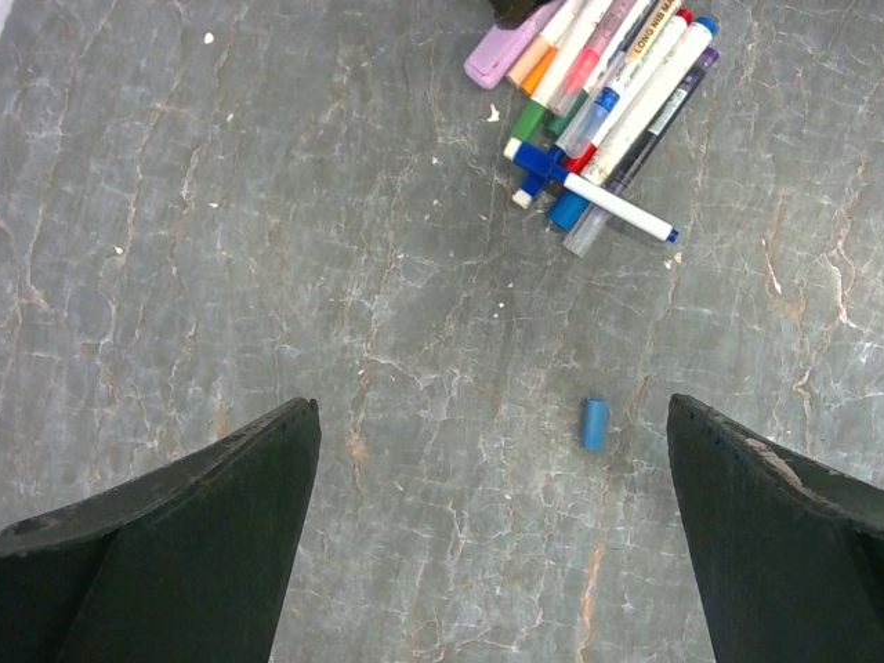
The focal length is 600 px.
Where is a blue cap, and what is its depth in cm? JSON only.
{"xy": [597, 406], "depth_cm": 36.2}
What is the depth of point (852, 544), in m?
0.071
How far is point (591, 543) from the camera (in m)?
0.373
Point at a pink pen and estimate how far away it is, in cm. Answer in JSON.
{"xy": [503, 44], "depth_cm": 35.0}
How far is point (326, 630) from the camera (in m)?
0.402
